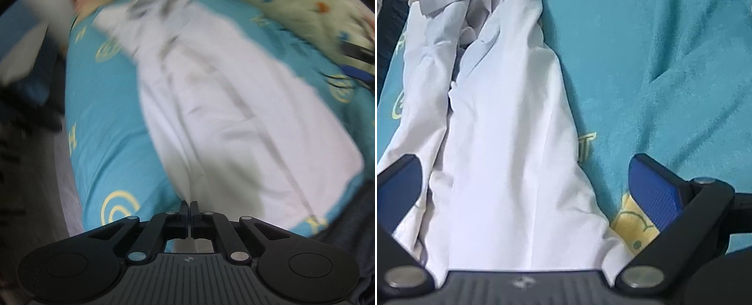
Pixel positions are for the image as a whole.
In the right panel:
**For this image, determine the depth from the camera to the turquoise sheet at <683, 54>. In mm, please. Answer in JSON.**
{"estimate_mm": 310}

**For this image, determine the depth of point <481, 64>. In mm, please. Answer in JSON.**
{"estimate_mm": 423}

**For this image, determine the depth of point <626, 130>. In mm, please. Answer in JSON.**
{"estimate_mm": 291}

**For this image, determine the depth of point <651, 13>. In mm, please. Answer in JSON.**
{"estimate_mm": 354}

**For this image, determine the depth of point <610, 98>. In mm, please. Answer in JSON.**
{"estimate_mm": 328}

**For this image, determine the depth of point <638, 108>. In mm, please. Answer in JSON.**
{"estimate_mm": 294}

